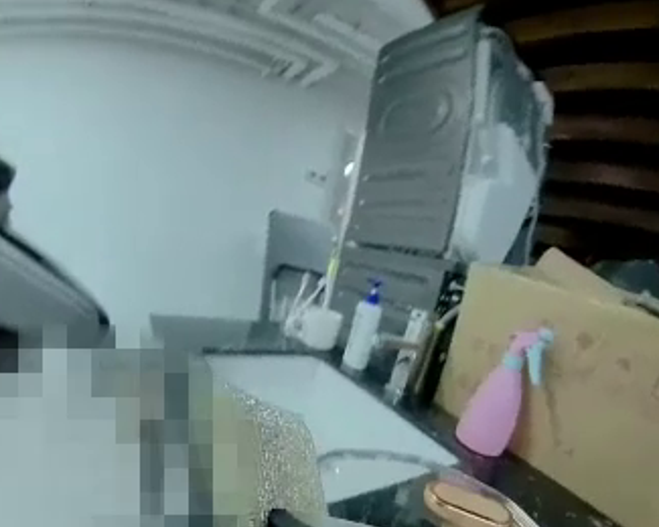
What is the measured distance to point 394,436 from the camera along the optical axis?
46.6 cm

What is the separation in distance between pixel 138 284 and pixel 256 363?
5.864 ft

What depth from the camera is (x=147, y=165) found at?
6.477ft

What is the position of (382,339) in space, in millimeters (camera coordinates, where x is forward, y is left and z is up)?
(530, -94, -128)

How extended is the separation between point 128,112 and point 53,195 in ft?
2.548

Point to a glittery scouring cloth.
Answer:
(256, 509)

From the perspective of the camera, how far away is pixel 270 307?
238.1 cm

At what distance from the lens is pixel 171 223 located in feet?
6.846

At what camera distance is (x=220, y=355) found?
0.595m

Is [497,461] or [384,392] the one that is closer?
[497,461]

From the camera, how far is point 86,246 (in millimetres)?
1749

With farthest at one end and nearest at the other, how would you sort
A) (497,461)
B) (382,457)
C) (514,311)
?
(514,311), (497,461), (382,457)

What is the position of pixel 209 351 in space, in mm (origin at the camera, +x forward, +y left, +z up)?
(595, 252, -180)

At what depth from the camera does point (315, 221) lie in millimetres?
2627

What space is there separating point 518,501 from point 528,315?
27.2cm

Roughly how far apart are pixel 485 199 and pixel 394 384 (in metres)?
0.618

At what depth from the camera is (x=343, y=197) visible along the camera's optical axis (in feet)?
9.793

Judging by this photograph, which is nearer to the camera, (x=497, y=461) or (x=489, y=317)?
(x=497, y=461)
